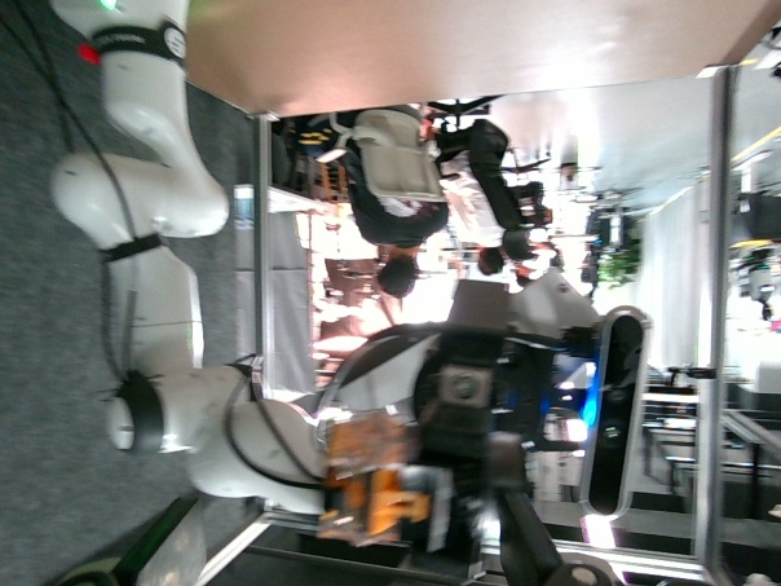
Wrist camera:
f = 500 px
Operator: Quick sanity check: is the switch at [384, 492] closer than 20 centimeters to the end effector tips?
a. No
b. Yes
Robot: b
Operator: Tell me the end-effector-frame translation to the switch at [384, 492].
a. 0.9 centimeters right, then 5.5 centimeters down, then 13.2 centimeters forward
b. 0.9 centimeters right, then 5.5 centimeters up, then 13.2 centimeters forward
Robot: a
